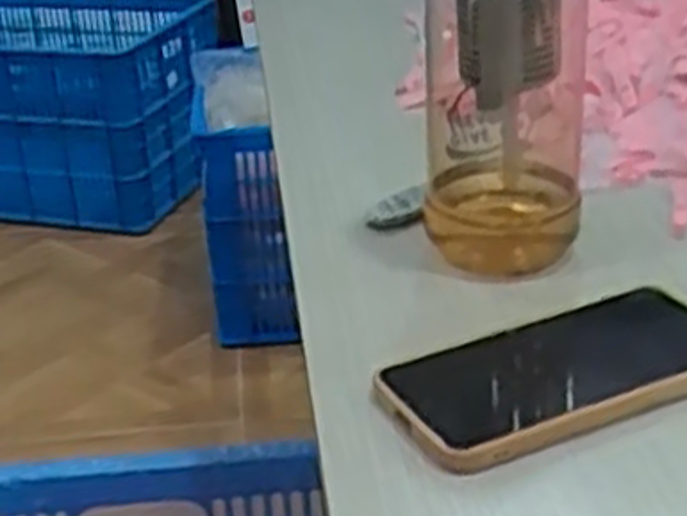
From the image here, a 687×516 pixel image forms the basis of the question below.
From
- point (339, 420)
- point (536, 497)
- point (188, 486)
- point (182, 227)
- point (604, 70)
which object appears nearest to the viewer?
point (536, 497)

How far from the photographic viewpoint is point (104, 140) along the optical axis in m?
2.30

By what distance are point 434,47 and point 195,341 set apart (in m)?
1.41

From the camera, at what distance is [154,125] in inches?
91.02

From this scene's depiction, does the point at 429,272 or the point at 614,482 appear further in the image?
the point at 429,272

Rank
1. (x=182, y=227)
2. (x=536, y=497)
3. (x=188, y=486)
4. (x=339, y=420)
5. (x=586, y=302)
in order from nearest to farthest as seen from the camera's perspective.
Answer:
1. (x=536, y=497)
2. (x=339, y=420)
3. (x=586, y=302)
4. (x=188, y=486)
5. (x=182, y=227)

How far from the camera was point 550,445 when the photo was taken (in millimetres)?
476

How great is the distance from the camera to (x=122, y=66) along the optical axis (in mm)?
2365

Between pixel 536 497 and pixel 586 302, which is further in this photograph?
pixel 586 302

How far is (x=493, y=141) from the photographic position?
57.2 cm

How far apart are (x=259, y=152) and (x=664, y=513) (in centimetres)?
137.1

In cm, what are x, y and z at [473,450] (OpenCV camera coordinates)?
(5.2, 7.6, 46.5)

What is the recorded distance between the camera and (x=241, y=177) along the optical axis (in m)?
1.80

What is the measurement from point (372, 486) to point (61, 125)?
1941 mm

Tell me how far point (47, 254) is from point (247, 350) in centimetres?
56.0

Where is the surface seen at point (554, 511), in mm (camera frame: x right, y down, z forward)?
(79, 95, 439)

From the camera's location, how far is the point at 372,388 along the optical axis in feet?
1.68

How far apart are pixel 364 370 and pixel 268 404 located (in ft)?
4.29

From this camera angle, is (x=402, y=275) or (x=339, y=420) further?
(x=402, y=275)

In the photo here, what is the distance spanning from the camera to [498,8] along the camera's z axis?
55.9 cm

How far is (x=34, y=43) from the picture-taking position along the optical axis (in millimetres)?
2633

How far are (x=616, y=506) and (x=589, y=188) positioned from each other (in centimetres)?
29.0

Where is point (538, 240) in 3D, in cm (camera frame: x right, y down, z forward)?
(10.3, -0.9, 62.3)
